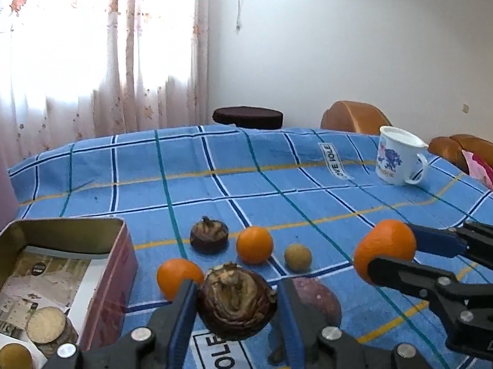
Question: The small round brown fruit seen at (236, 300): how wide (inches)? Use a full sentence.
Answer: The true width of the small round brown fruit seen at (236, 300) is 1.4 inches.

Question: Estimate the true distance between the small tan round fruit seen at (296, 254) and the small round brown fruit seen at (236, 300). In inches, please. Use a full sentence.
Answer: The real-world distance between the small tan round fruit seen at (296, 254) and the small round brown fruit seen at (236, 300) is approximately 4.9 inches.

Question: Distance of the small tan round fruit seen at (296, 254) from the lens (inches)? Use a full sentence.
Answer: The distance from the camera to the small tan round fruit seen at (296, 254) comes out to 8.9 inches.

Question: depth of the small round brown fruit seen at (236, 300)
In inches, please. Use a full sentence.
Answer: From the lens, the small round brown fruit seen at (236, 300) is about 4.4 inches away.

